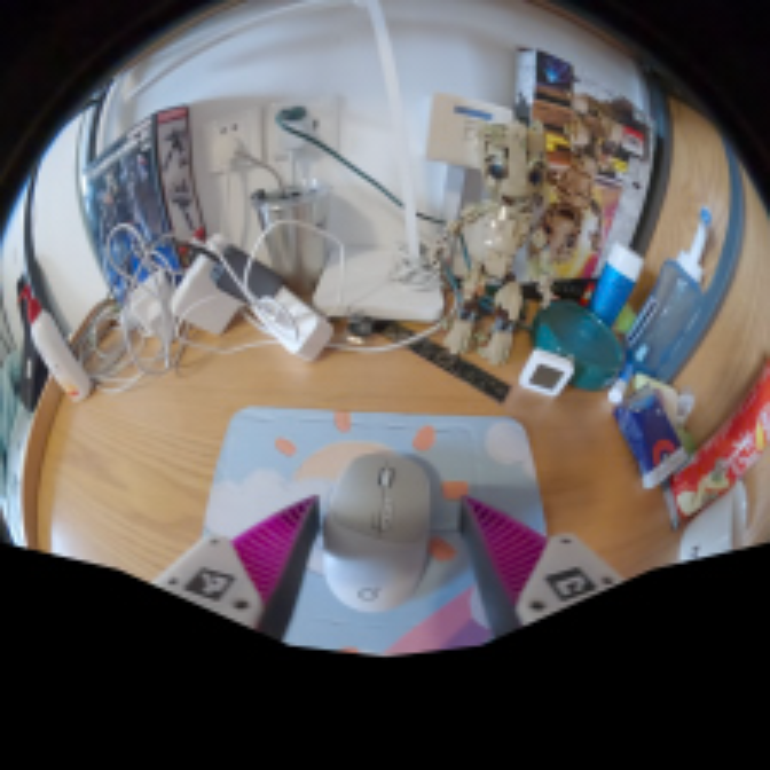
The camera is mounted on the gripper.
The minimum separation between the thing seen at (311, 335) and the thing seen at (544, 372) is 7.4 in.
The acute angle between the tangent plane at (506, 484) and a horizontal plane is 2 degrees.
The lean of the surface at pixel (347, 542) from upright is 71 degrees.
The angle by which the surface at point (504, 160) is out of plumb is 8 degrees.
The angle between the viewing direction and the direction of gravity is 37 degrees.
